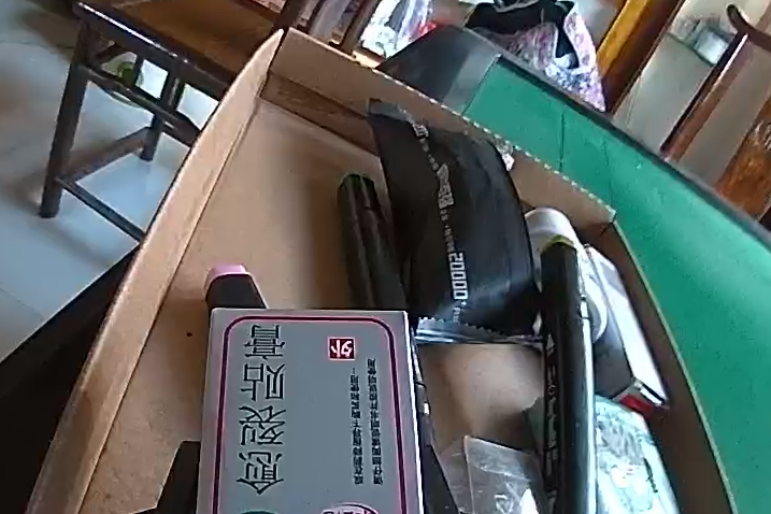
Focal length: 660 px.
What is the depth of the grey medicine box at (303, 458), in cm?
9.9
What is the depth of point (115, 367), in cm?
15.0
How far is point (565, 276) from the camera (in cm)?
21.8
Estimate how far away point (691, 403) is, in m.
0.228
